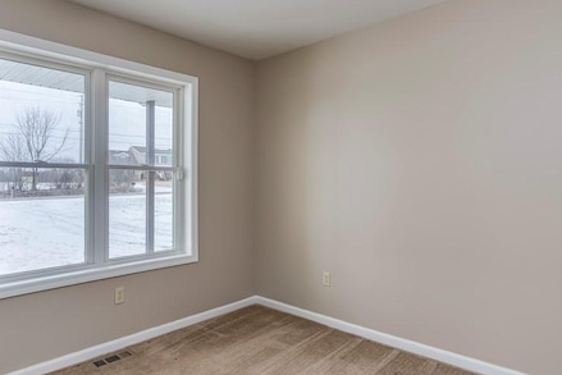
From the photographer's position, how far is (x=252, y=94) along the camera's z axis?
3.86 metres

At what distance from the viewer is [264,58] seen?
377cm

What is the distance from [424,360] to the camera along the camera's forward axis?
2719 millimetres

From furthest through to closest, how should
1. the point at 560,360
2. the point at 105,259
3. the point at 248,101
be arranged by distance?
the point at 248,101, the point at 105,259, the point at 560,360

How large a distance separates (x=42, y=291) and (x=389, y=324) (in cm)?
244

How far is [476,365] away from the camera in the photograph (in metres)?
2.56

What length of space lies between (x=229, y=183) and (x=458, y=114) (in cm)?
202

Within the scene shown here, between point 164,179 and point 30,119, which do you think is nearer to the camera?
point 30,119

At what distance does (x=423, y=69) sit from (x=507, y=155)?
31.9 inches

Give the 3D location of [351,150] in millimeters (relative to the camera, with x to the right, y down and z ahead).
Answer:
(566, -303, 3162)

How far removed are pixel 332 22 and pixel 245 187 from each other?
1697 mm

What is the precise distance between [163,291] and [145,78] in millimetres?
1729

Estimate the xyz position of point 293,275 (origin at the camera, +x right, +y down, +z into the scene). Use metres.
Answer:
(0.11, 0.82, 3.60)

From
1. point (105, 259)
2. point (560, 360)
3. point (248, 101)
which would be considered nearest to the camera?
point (560, 360)

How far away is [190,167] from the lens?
10.9 feet

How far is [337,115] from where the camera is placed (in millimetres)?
3248

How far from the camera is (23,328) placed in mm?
2334

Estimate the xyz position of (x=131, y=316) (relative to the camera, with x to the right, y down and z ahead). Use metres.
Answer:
(-1.14, 0.98, 2.89)

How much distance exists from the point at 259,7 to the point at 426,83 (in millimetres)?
1286

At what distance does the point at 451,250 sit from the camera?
8.76ft

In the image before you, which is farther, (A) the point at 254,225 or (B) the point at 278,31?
(A) the point at 254,225

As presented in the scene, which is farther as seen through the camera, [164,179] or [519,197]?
[164,179]

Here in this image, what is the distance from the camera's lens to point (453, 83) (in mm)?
2632
